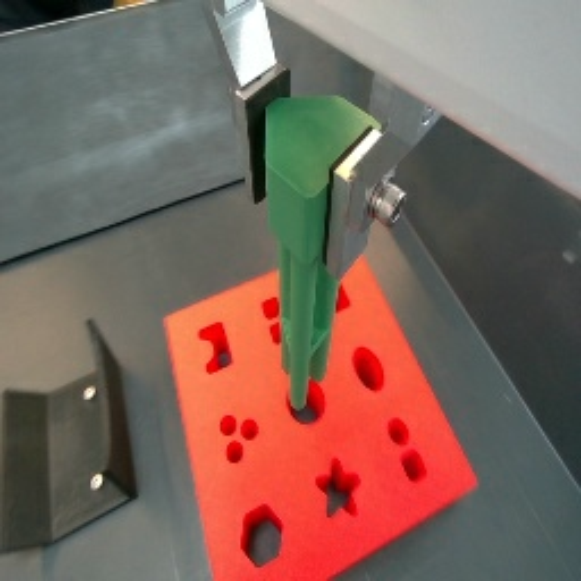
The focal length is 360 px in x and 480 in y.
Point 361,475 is 50 millimetres above the tabletop.
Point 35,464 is 18 millimetres above the tabletop.
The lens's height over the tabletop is 371 millimetres.
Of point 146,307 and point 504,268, point 146,307 is lower.
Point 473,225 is 77 millimetres above the tabletop.
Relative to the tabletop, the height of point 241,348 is 49 millimetres.
